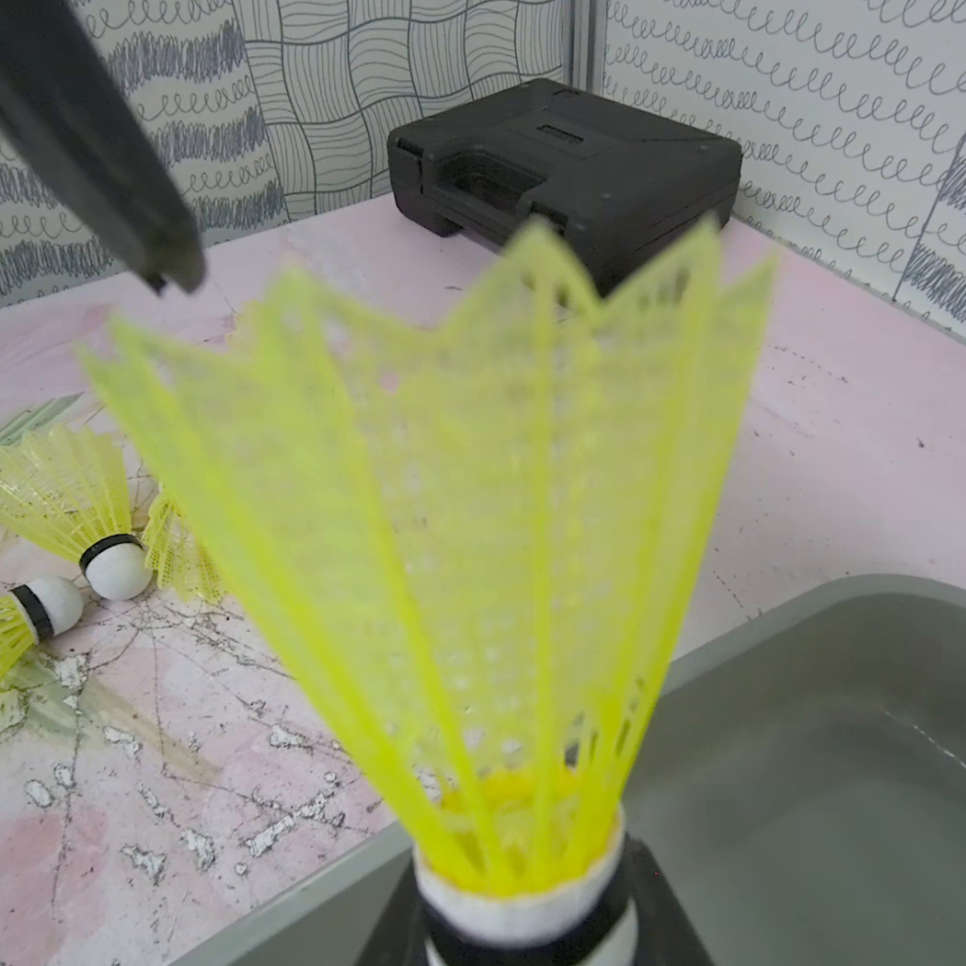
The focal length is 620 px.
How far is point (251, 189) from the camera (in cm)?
55.9
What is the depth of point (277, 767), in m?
0.25
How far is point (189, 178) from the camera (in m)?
0.53
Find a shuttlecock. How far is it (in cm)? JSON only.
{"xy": [54, 491], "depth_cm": 29.2}
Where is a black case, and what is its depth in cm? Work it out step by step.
Position in the image: (545, 151)
Edge pixels: (399, 127), (691, 224)
Size in the image = √((691 − 399)² + (224 − 127)²) = 308 px
Real size ≈ 25.0 cm
Distance = focal length × real size / size in the image = 620 × 25.0 / 308 = 50.3 cm
